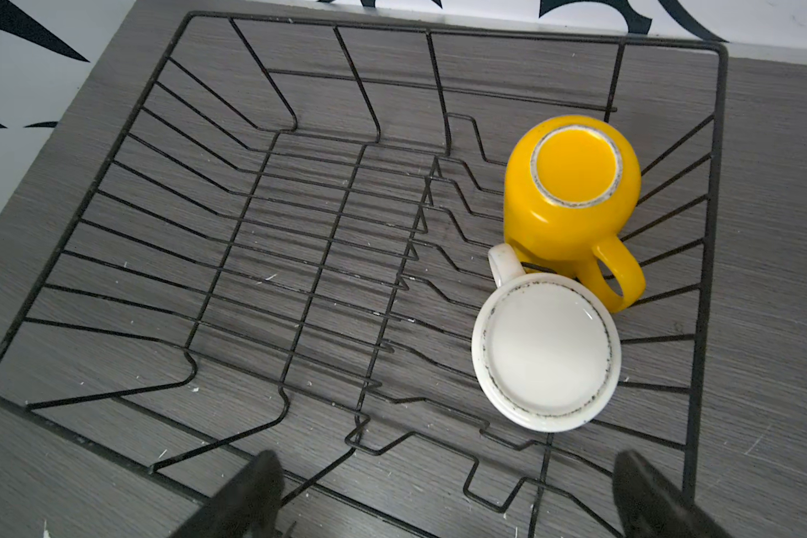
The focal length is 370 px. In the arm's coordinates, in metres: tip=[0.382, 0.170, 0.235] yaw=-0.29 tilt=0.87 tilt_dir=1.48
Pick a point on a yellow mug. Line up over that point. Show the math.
Yellow mug: at (574, 173)
Spot straight below the gripper: (507, 429)
Gap right in the picture ≈ 0.055 m
Gap up in the picture ≈ 0.132 m
Picture right, in the arm's axes = (cos(yaw), sin(yaw)) = (cos(-0.29), sin(-0.29)) = (0.958, -0.286)
Picture up, in the arm's axes = (-sin(yaw), cos(yaw)) = (0.286, 0.958)
Move = gap right × picture right + gap up × picture up = 0.055 × (0.958, -0.286) + 0.132 × (0.286, 0.958) = (0.090, 0.111) m
Target = tip + move = (0.382, 0.170) + (0.090, 0.111) = (0.472, 0.281) m
Distance to move = √(0.090² + 0.111²) = 0.143 m
Lined up already (within 0.02 m)? 0.143 ≥ 0.02, so no
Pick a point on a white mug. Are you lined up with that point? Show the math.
White mug: at (544, 329)
Spot straight below the gripper: (507, 429)
Gap right in the picture ≈ 0.031 m
Gap up in the picture ≈ 0.052 m
Picture right, in the arm's axes = (cos(yaw), sin(yaw)) = (cos(-0.29), sin(-0.29)) = (0.958, -0.286)
Picture up, in the arm's axes = (-sin(yaw), cos(yaw)) = (0.286, 0.958)
Move = gap right × picture right + gap up × picture up = 0.031 × (0.958, -0.286) + 0.052 × (0.286, 0.958) = (0.045, 0.041) m
Target = tip + move = (0.382, 0.170) + (0.045, 0.041) = (0.427, 0.211) m
Distance to move = √(0.045² + 0.041²) = 0.061 m
Lined up (within 0.02 m)? 0.061 ≥ 0.02, so no
